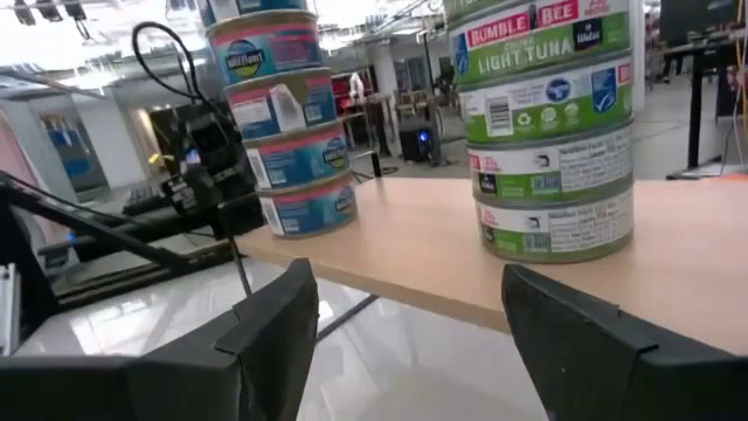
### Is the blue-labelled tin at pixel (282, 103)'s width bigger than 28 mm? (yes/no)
yes

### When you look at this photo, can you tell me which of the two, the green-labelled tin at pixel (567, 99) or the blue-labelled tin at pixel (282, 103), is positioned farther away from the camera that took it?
blue-labelled tin

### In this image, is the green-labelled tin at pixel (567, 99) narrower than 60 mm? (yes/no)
yes

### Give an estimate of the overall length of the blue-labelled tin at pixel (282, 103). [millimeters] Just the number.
78

